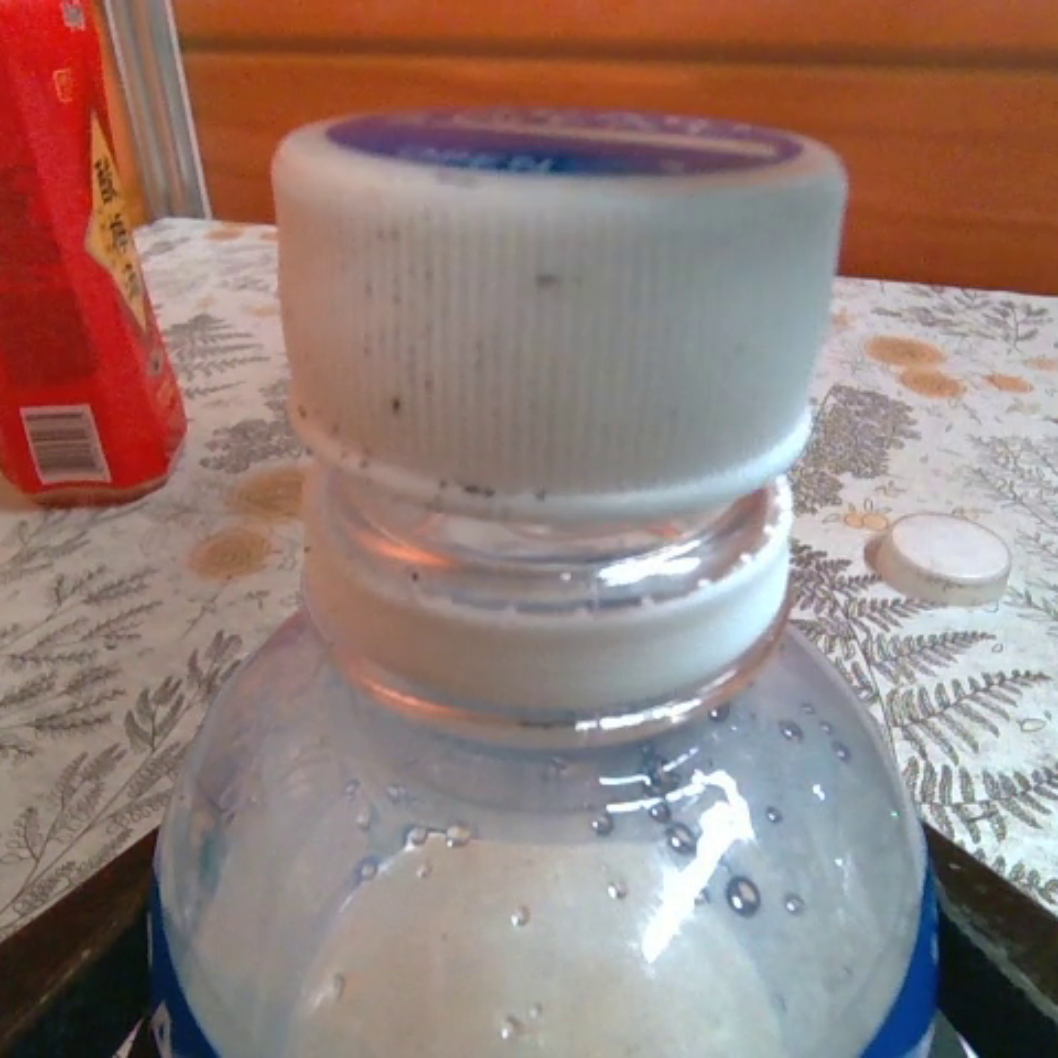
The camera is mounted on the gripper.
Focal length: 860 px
**Question:** With fake shallow focus locked on the nearest part of the scene, which of the blue label at pixel (902, 1010) or the red bottle at pixel (16, 243) would look softer?
[A] the blue label
[B] the red bottle
**Answer:** [B] the red bottle

**Question:** Would shifting the blue label at pixel (902, 1010) a little to the right in the picture bring it closer to the red bottle at pixel (16, 243) there?
[A] no
[B] yes
**Answer:** [A] no

**Question:** If your gaze crosses the photo side to side and lands on the white cap at pixel (937, 558) earlier than the red bottle at pixel (16, 243), which edge is it heading toward, right or left?
[A] right
[B] left
**Answer:** [B] left

**Question:** If a depth map placed the blue label at pixel (902, 1010) at the distance where the white cap at pixel (937, 558) really is, would the mapped distance for the blue label at pixel (902, 1010) be too low or too high?
[A] too high
[B] too low
**Answer:** [A] too high

**Question:** If the image were rotated a full 360 degrees, which side would the blue label at pixel (902, 1010) be on, right or left?
[A] right
[B] left
**Answer:** [A] right

